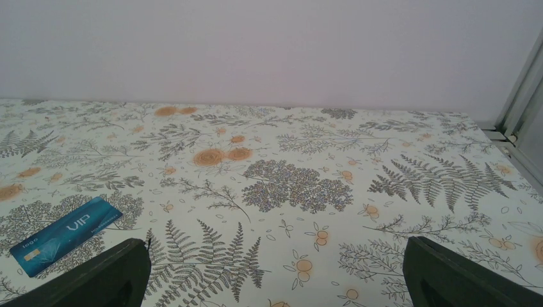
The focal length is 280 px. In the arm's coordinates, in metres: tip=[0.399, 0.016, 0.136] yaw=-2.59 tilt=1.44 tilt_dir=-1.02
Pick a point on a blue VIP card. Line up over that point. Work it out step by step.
Blue VIP card: pixel (48, 245)
Going straight down, the gripper lands: below the image
Error right in the image ≈ -0.224 m
Error up in the image ≈ 0.104 m
Image right, in the arm's axes = (cos(yaw), sin(yaw)) = (cos(-2.59), sin(-2.59)) = (-0.852, -0.524)
Image up, in the arm's axes = (-sin(yaw), cos(yaw)) = (0.524, -0.852)
Move = error right * image right + error up * image up = -0.224 * (-0.852, -0.524) + 0.104 * (0.524, -0.852) = (0.245, 0.029) m
Goal = tip + move = (0.399, 0.016) + (0.245, 0.029) = (0.644, 0.045) m
Length of the move = sqrt(0.245^2 + 0.029^2) = 0.247 m
Already lined up (within 0.02 m)? 0.247 >= 0.02, so no
